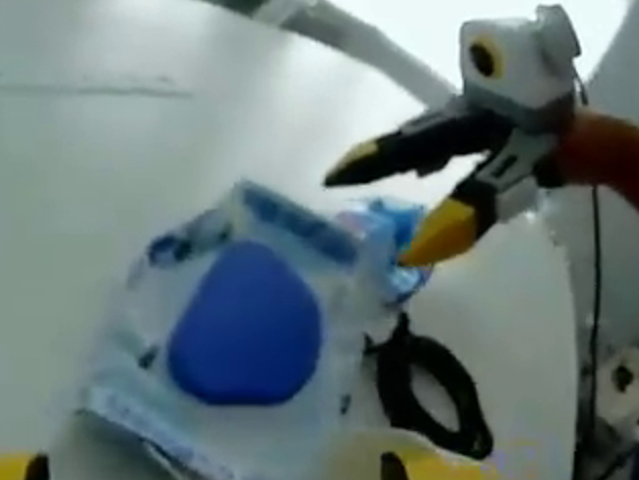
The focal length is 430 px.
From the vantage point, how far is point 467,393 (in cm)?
30.5

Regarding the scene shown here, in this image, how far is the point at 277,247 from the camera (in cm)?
27.9

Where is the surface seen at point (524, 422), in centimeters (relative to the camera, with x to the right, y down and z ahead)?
(20.4, 16.1, 35.2)

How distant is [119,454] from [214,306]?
0.300ft

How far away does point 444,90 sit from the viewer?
2321 millimetres

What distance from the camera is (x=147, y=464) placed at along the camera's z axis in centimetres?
14.1

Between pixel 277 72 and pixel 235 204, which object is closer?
pixel 235 204

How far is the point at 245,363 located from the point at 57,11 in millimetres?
559

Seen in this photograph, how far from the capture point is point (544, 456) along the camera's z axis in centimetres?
33.4

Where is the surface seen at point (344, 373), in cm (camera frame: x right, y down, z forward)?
(1.6, 7.2, 23.0)

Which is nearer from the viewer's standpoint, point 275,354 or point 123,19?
point 275,354

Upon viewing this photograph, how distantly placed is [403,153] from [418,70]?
234.7 centimetres

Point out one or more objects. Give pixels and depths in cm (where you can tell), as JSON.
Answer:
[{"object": "small blue packet", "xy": [389, 232], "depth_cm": 33.6}, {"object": "flat cover strip", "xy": [64, 84], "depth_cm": 31.5}, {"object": "coiled black cable", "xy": [434, 393]}]

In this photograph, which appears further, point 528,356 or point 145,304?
point 528,356

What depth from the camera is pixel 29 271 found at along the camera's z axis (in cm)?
17.0

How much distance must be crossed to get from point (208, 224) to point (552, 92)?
232 millimetres

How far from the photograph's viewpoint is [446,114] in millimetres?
297

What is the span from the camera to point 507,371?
0.403m
